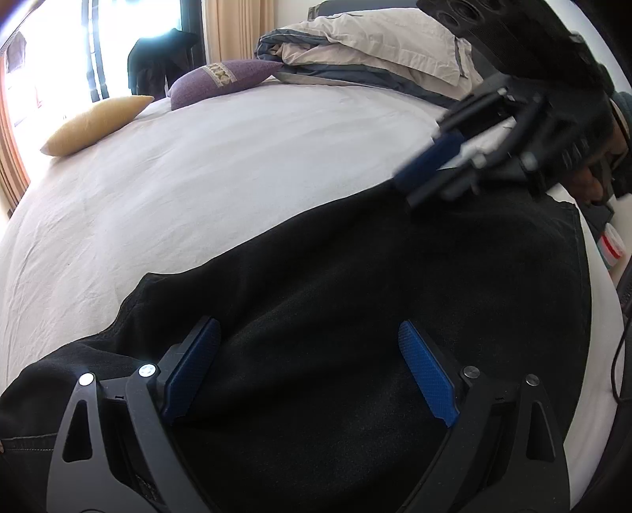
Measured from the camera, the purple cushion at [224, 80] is 64.5 cm away.
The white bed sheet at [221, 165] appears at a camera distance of 26.5 cm.
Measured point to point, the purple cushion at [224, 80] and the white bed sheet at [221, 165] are 65.2 cm apart.
